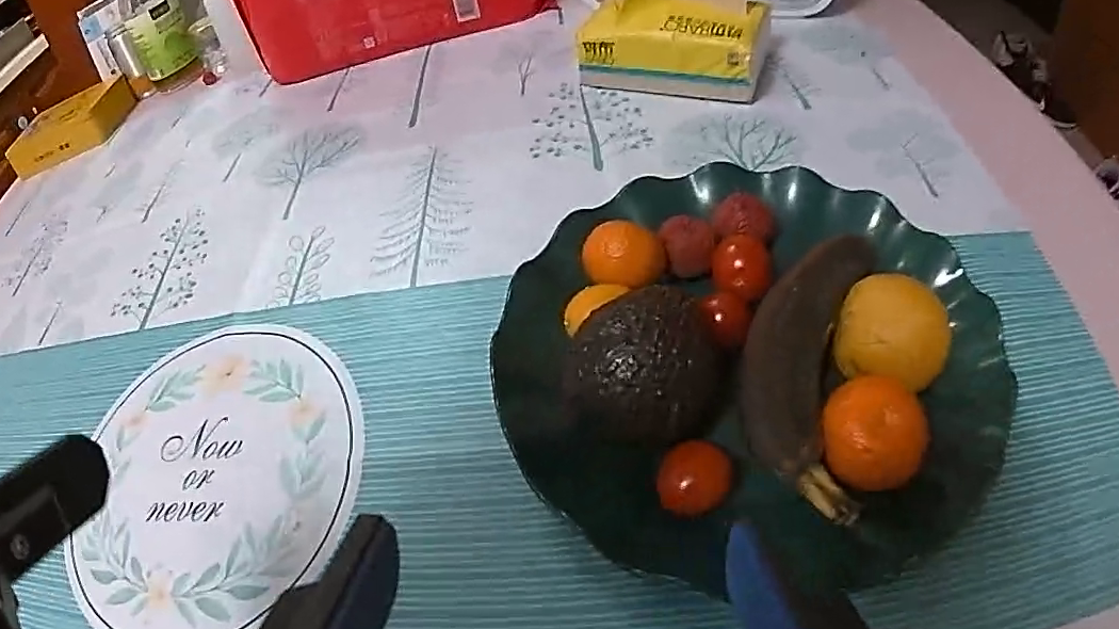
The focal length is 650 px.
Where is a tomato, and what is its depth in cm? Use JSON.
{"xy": [693, 480], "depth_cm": 24.2}
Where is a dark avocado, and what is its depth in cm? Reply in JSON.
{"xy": [639, 374], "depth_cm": 24.4}
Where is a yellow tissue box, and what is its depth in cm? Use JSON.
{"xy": [82, 119], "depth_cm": 59.1}
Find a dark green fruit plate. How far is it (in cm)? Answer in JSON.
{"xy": [598, 480], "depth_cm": 25.8}
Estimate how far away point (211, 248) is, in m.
0.428
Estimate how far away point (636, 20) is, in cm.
43.1
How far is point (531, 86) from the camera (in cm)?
49.4
